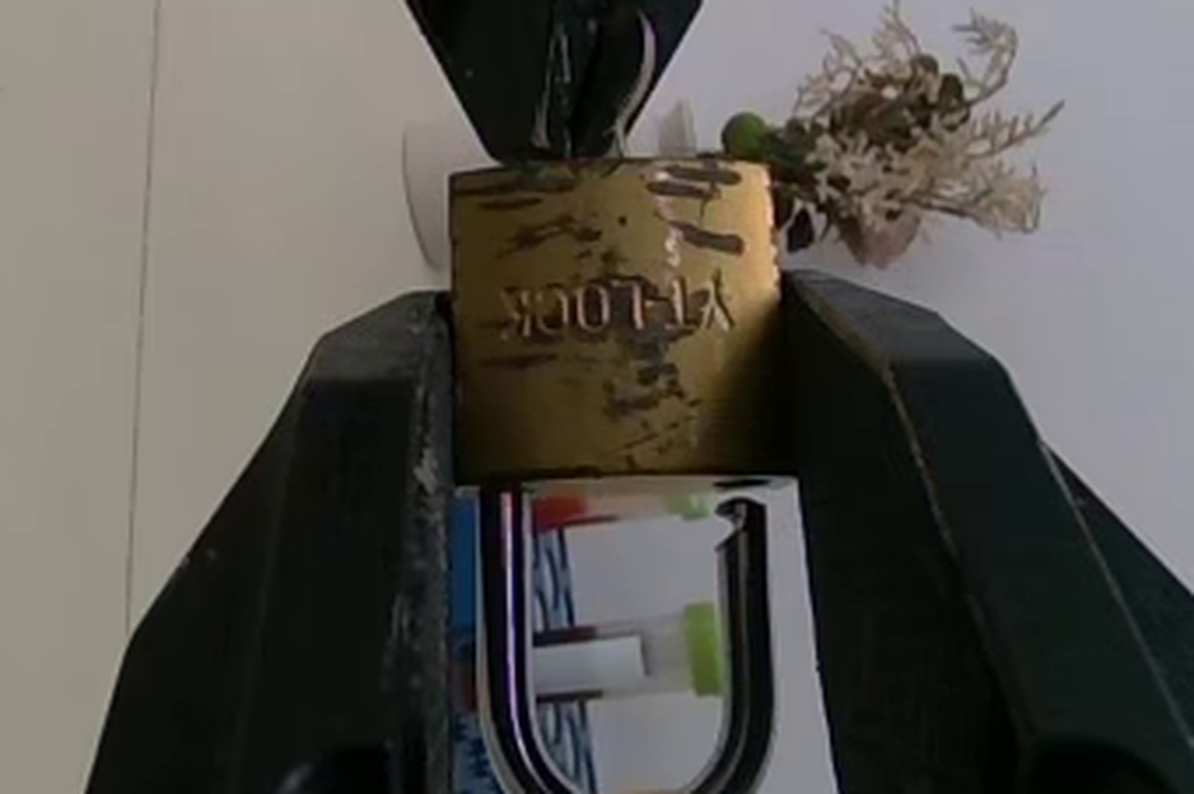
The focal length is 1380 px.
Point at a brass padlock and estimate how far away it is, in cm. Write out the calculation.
Pixel: (618, 316)
Edges: (453, 322), (775, 316)
Size in pixels = sqrt((775 - 453)^2 + (322 - 316)^2) = 322 px
Actual size ≈ 2.3 cm
Depth = focal length * actual size / size in pixels = 1380 * 2.3 / 322 = 9.9 cm
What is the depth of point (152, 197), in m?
0.376
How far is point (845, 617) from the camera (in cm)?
8.2
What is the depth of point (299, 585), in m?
0.066
